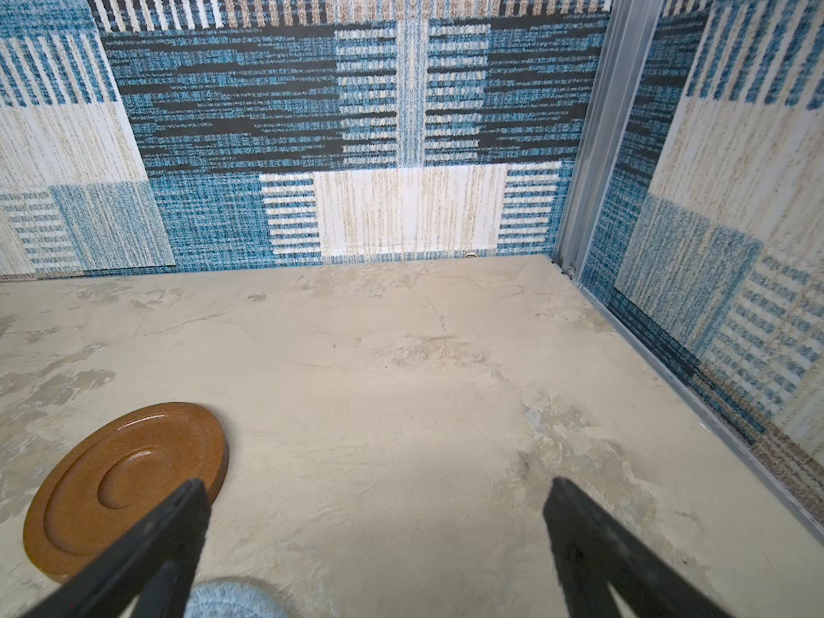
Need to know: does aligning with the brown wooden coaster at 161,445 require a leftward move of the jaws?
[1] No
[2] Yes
[2]
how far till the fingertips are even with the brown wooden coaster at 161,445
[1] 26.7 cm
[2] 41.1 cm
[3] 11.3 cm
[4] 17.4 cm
[3]
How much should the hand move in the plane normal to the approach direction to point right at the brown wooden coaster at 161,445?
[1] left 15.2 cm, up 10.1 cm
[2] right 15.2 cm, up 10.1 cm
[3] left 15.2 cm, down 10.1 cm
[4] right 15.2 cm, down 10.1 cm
[3]
